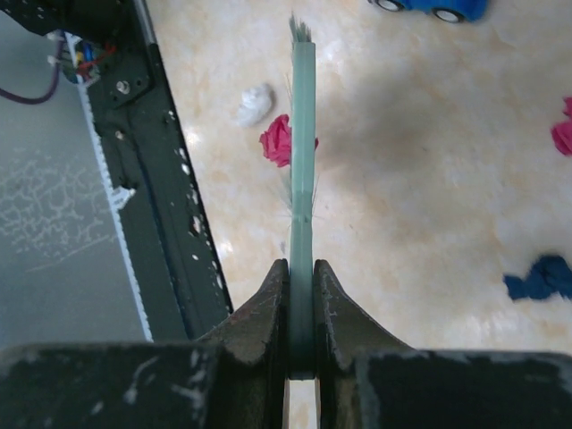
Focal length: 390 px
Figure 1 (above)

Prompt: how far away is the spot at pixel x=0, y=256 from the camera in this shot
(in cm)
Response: 59.5 cm.

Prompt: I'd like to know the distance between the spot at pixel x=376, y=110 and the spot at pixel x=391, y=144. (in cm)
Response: 3.2 cm.

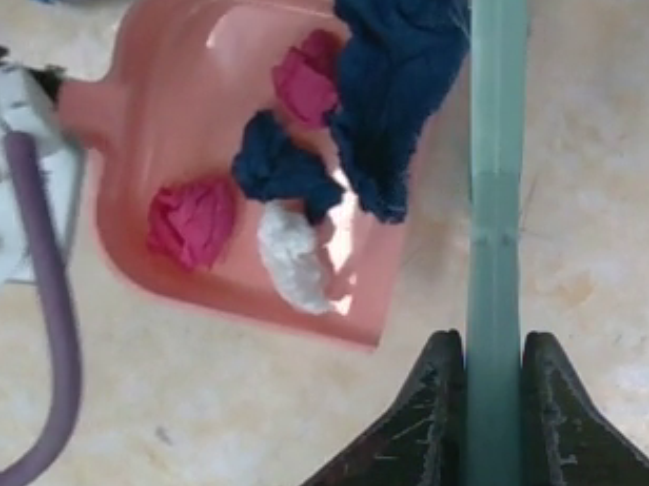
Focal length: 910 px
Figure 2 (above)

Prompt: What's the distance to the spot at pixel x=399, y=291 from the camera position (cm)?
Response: 45.7 cm.

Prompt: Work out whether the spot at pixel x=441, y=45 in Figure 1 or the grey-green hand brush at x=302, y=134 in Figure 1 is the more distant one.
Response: The spot at pixel x=441, y=45 in Figure 1.

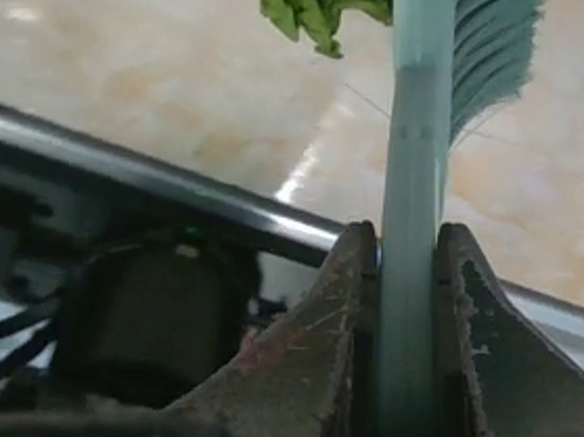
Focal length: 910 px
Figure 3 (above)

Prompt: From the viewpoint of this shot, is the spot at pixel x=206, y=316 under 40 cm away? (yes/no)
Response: Yes.

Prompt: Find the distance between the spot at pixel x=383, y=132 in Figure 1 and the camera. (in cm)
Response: 32.0 cm.

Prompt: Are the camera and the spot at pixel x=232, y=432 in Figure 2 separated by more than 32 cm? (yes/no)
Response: Yes.

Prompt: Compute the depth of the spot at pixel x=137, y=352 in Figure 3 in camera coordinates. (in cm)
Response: 31.2 cm.

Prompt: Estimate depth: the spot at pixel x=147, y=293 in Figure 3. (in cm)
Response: 32.6 cm.

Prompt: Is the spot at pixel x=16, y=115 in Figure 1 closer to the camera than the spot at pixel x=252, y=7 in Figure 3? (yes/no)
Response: No.

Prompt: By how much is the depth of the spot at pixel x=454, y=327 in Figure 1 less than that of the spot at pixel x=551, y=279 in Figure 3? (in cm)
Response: 5.0 cm.

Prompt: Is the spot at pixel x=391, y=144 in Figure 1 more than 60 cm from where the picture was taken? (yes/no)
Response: No.

